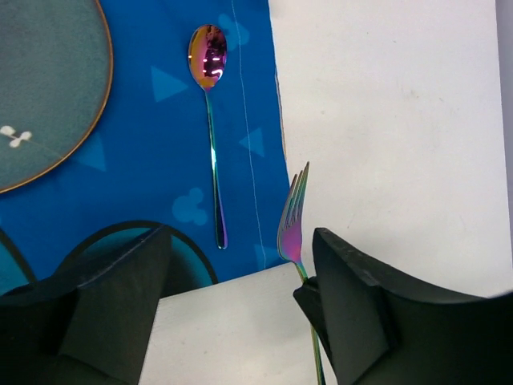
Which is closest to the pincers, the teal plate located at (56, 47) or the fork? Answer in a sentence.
When the teal plate and the fork are compared by distance to the fingertips, the closer is the fork.
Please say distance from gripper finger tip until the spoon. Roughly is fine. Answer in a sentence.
The Euclidean distance from the gripper fingertips to the spoon is 20 centimeters.
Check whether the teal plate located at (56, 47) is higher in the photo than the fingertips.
Yes.
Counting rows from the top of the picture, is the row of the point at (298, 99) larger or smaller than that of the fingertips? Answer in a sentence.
The row number is smaller for the point at (298, 99).
